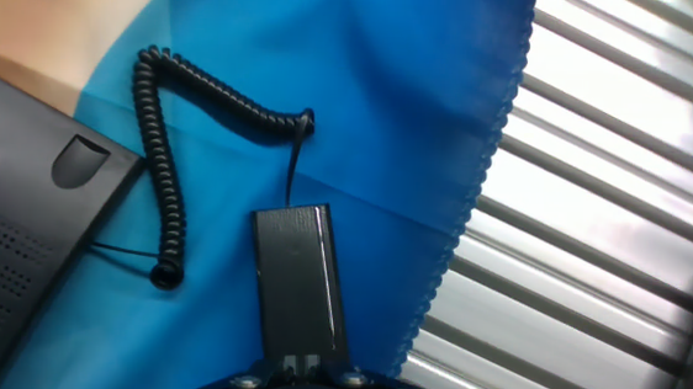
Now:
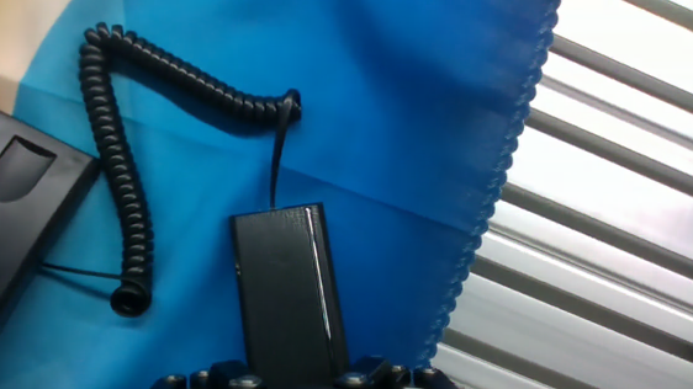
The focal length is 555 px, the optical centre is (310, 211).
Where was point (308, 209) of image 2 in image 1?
[317, 208]
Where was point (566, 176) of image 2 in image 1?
[532, 192]
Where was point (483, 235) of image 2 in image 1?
[461, 237]
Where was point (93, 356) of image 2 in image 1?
[129, 323]
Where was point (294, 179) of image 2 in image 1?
[306, 182]
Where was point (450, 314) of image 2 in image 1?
[431, 302]
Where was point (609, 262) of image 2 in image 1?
[566, 266]
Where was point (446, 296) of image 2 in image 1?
[429, 286]
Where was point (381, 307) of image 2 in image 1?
[374, 293]
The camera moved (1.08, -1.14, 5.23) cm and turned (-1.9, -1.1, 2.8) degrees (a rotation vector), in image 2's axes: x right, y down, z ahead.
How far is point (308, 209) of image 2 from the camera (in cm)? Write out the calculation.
Match in image 1: (317, 208)
Lens distortion: small
With the camera's turn undone = (317, 208) rotated by (1.9, 1.1, -2.8) degrees = (327, 189)
Parallax in y = 189 - 209 = -20 px
Pixels from centre = 189 - 211 = -22 px
Depth = (focal length × move down - pixels from centre × move ahead) / parallax = (555 × (-1.14) - (-22) × 5.23) / (-20) = (-632.7 - (-115.06)) / (-20) = -517.64 / (-20) = 25.9 cm
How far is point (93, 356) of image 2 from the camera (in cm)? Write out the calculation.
Match in image 1: (129, 323)
Lens distortion: small
With the camera's turn undone = (129, 323) rotated by (1.9, 1.1, -2.8) degrees = (147, 312)
Parallax in x = 147 - 93 = 54 px
Pixels from centre = 147 - 310 = -163 px
Depth = (focal length × move right - pixels from centre × move ahead) / parallax = (555 × 1.08 - (-163) × 5.23) / 54 = (599.4 - (-852.49)) / 54 = 1451.89 / 54 = 26.9 cm
